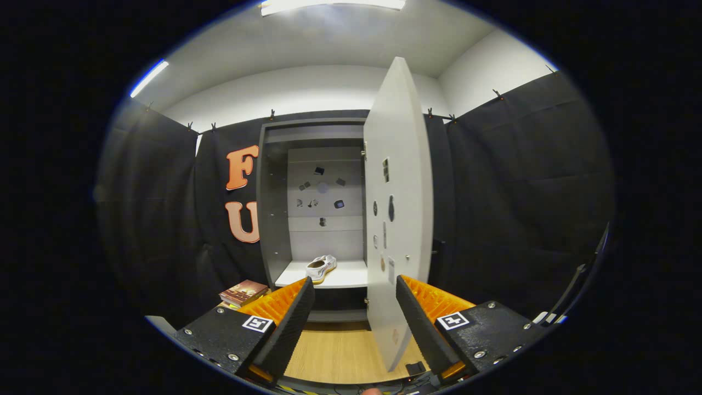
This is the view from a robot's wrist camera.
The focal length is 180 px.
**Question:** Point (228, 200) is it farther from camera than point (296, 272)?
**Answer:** yes

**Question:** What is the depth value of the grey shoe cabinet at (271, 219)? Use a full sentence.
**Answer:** The distance between the lens and the grey shoe cabinet at (271, 219) is 59.1 cm.

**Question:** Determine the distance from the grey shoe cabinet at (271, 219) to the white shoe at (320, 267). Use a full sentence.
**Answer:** The straight-line distance between the grey shoe cabinet at (271, 219) and the white shoe at (320, 267) is 26.1 cm.

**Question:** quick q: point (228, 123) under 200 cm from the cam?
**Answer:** yes

